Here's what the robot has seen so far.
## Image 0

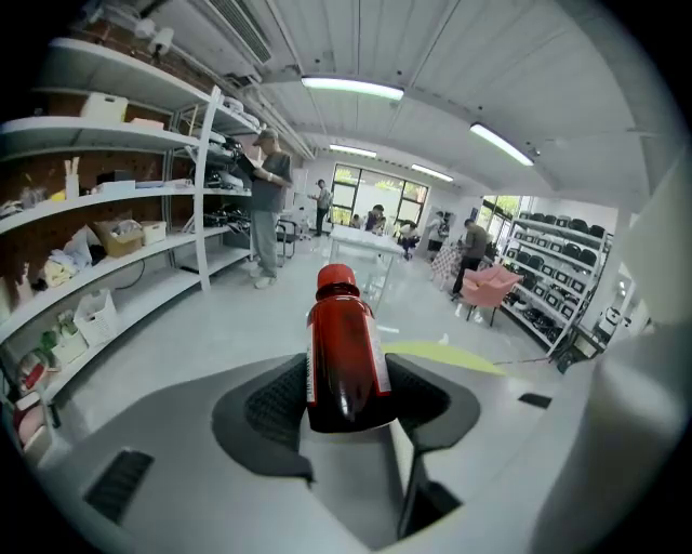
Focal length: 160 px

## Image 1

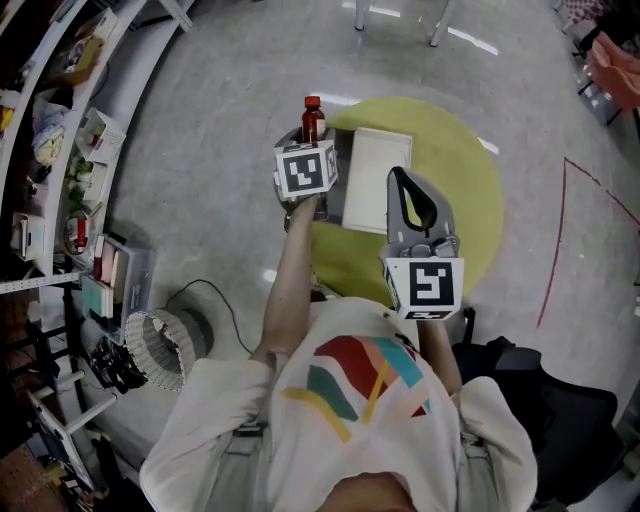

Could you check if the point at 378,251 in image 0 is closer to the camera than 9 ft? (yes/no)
yes
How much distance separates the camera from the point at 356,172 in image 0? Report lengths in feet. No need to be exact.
15 ft
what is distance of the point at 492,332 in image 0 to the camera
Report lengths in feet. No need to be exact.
6 ft
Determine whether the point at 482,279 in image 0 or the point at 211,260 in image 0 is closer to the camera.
the point at 211,260 in image 0
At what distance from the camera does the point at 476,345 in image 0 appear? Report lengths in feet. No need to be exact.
5 ft
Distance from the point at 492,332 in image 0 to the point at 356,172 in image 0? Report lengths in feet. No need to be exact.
18 ft
